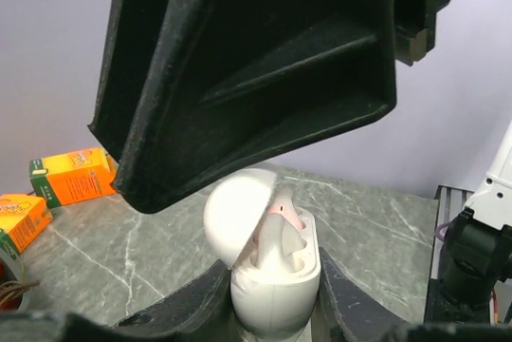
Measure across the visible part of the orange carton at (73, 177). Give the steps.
Physical size ≈ 9.1 cm
Edge pixels: (68, 153), (78, 201)
Size in the image = √((78 - 68)² + (201 - 153)²) = 49 px
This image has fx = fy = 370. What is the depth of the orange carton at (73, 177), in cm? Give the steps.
Depth = focal length × physical size / size in the image = 370 × 9.1 / 49 = 68.7 cm
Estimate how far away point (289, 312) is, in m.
0.08
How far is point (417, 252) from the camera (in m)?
0.60
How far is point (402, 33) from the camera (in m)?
0.10
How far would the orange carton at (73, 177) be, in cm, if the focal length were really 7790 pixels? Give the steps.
Depth = focal length × physical size / size in the image = 7790 × 9.1 / 49 = 1446.7 cm
